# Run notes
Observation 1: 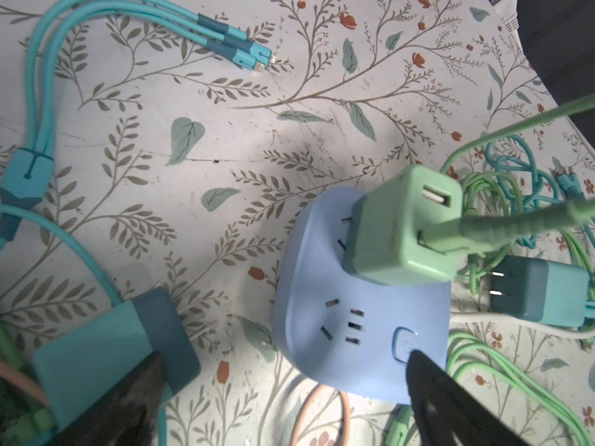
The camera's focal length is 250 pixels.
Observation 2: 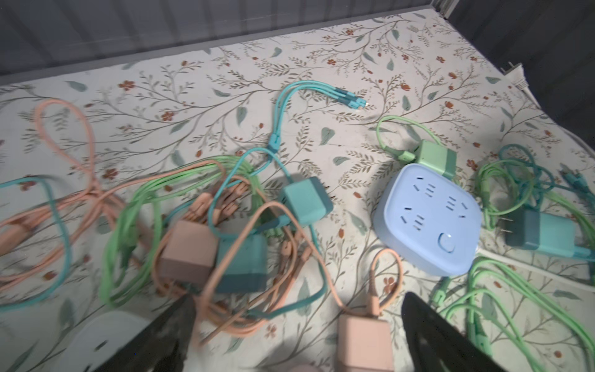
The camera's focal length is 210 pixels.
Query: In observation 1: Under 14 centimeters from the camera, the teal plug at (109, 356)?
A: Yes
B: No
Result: A
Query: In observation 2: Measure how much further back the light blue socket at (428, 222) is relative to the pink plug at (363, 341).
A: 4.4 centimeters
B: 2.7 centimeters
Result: A
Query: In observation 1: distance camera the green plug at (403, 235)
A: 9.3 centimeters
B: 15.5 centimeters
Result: A
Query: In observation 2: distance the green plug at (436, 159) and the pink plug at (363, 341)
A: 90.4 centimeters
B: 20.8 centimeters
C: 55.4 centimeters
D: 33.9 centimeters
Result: B
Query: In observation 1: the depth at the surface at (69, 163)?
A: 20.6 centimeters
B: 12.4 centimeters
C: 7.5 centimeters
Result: B
